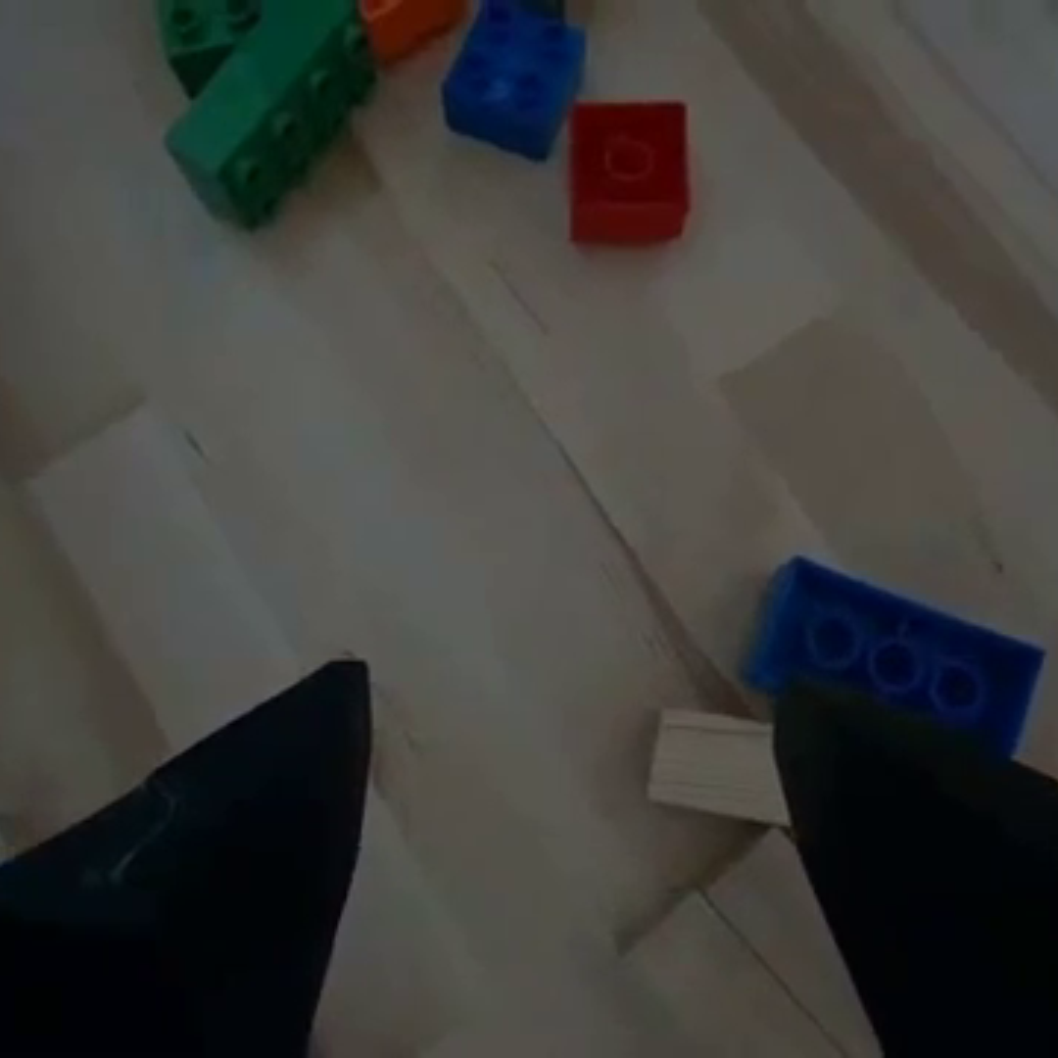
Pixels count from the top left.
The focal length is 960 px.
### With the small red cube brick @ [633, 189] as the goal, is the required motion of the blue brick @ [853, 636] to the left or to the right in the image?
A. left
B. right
A

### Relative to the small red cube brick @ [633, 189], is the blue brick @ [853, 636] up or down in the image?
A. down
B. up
A

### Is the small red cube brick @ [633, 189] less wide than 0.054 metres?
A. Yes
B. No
A

